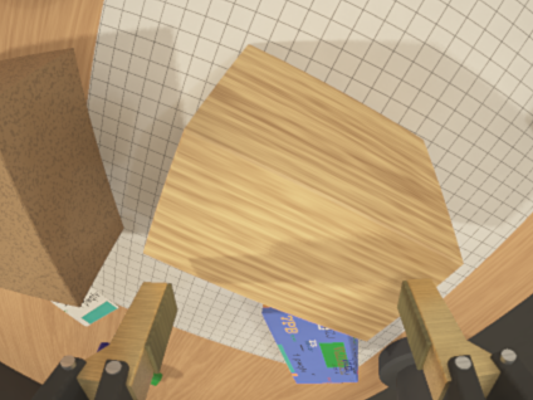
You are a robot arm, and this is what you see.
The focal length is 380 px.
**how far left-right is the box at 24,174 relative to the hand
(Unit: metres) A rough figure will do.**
Left by 0.13 m.

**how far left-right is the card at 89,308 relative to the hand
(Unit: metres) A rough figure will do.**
Left by 0.20 m.

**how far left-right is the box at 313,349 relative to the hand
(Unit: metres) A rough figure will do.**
Right by 0.02 m.

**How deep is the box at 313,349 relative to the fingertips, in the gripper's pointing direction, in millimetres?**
82 mm.

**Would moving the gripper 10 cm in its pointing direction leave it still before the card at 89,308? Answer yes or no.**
Yes.

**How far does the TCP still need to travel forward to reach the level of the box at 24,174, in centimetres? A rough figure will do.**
4 cm.

